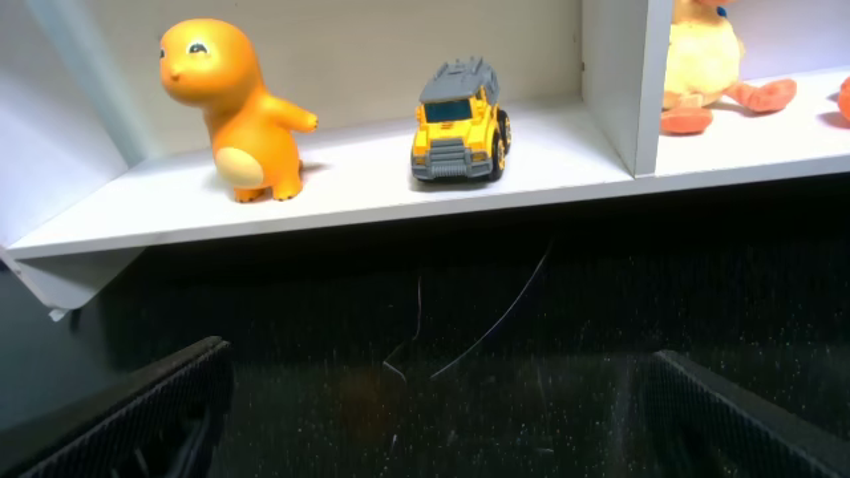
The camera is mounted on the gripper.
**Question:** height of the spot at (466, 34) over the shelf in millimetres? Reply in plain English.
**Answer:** It's 70 millimetres up.

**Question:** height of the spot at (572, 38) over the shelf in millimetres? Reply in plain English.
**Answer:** Its height is 50 millimetres.

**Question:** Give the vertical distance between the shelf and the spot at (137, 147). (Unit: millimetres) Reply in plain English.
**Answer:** It's 16 millimetres up.

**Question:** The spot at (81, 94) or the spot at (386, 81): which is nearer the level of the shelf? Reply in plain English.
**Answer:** It's the spot at (386, 81).

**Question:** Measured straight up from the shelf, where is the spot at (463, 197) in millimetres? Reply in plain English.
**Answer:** It's 0 millimetres up.

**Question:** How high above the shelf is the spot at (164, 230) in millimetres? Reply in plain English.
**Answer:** It's 0 millimetres up.

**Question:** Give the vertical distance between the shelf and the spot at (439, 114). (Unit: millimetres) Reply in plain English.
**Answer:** Its height is 52 millimetres.

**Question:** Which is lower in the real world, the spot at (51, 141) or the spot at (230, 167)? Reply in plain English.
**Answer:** The spot at (230, 167) is lower.

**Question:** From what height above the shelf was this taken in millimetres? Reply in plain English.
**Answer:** The camera is at 144 millimetres.

